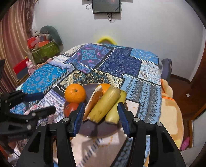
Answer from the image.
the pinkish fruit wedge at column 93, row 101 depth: 20.3 cm.
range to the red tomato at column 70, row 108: 18.6 cm.
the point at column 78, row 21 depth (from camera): 96.9 cm.
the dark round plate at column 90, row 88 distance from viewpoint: 28.5 cm.
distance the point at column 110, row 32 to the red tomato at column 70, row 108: 122.9 cm.
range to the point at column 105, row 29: 100.9 cm.
